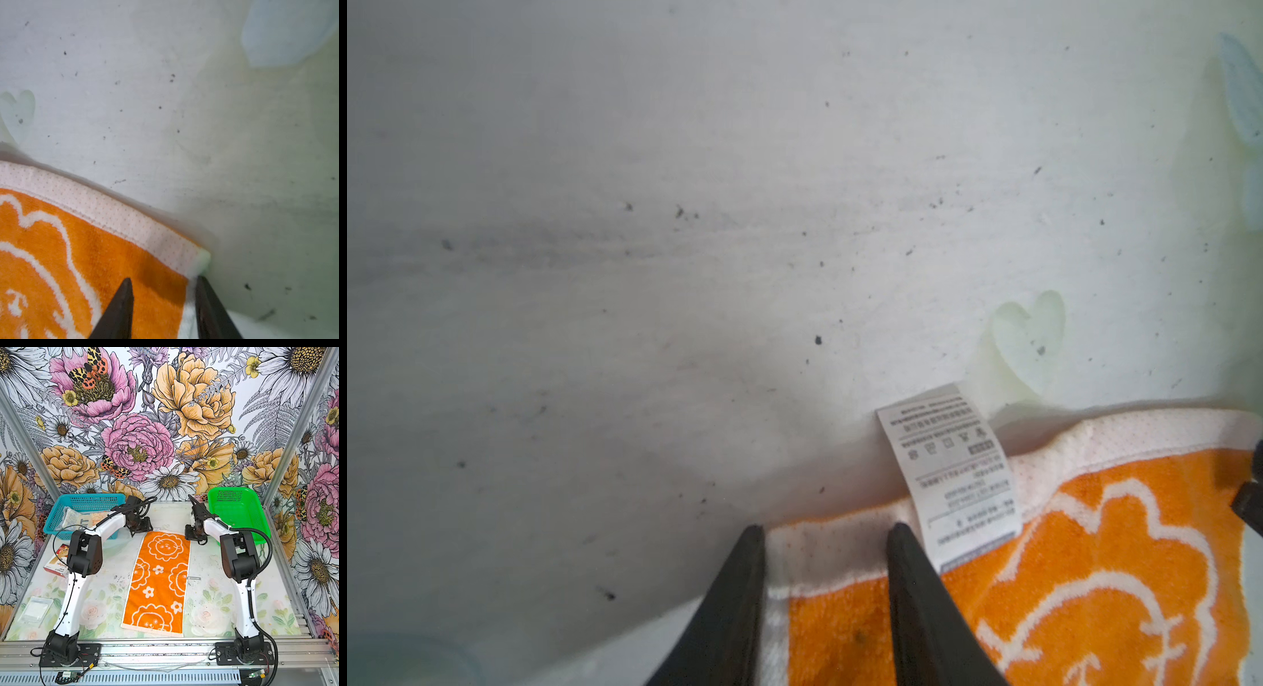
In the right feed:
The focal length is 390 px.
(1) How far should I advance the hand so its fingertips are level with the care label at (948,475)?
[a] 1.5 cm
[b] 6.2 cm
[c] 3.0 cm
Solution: [a] 1.5 cm
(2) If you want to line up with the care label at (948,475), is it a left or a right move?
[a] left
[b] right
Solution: [b] right
